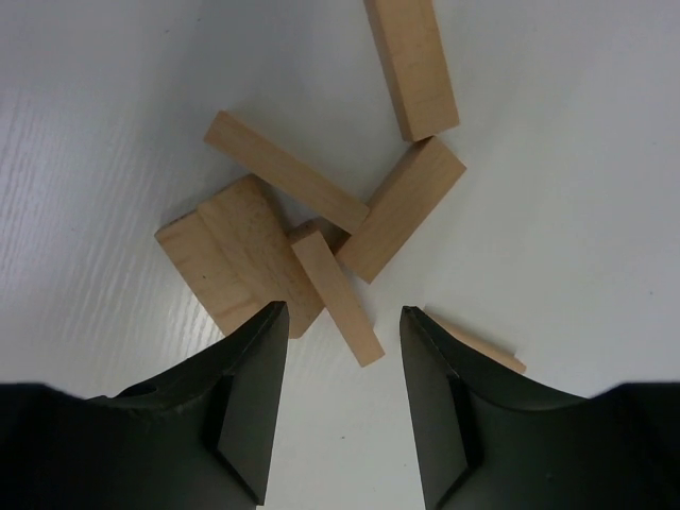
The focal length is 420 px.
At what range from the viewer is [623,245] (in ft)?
0.833

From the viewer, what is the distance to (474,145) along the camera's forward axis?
0.213m

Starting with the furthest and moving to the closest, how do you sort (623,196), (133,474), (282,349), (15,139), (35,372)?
(623,196) > (35,372) > (15,139) > (282,349) > (133,474)

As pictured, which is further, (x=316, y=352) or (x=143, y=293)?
(x=316, y=352)

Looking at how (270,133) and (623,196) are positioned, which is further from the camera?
(623,196)

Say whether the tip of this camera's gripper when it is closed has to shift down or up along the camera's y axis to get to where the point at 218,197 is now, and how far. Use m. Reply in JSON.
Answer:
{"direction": "up", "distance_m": 0.048}

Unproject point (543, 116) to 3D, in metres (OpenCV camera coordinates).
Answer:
(0.102, -0.075, 0.217)

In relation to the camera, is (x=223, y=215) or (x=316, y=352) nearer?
(x=223, y=215)

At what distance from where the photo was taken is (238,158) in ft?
0.551

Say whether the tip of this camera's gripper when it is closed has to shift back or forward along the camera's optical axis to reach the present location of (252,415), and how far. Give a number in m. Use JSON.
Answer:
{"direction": "back", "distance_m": 0.052}

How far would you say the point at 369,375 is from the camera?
24.1cm

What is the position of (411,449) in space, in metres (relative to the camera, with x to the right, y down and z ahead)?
(0.041, 0.121, 0.265)

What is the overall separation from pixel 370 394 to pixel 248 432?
160 millimetres

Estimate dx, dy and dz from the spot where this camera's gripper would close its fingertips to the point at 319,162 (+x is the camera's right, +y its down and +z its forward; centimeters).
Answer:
(-1.1, -6.8, 4.9)

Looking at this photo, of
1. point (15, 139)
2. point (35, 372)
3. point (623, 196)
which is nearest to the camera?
point (15, 139)

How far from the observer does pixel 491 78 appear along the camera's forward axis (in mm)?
205

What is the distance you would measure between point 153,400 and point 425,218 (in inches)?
6.20

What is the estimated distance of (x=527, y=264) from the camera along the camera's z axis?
9.54 inches

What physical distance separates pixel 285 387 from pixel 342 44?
6.91 inches

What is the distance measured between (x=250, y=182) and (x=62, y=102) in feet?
0.265

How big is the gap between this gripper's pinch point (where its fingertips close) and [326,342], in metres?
0.083

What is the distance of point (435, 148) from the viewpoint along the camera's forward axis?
0.639ft

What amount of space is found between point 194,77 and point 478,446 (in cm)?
17.7

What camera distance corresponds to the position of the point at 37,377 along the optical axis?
19.8 centimetres

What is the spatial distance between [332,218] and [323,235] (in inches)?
0.85

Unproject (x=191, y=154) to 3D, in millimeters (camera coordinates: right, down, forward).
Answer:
(-69, -47, 184)

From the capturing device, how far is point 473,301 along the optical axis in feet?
0.792
